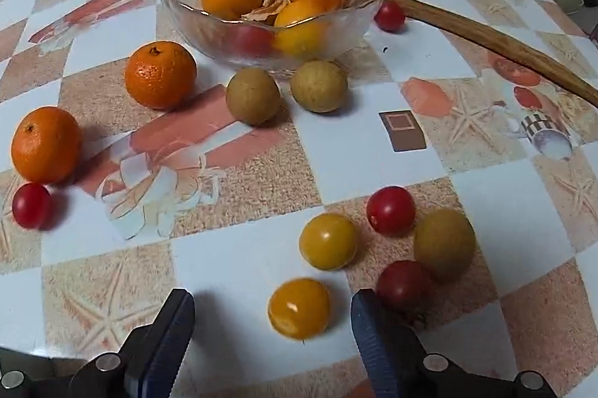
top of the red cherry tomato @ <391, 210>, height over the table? 0.7 in
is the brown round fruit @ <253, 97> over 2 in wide No
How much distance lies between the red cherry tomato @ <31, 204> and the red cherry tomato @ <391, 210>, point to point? 6.1 in
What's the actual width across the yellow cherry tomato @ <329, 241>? 0.9 in
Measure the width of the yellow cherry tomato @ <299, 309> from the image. 0.8 in
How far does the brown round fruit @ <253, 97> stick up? 0.9 in
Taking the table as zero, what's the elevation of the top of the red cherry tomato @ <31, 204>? 0.7 in
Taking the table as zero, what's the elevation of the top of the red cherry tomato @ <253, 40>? 1.7 in
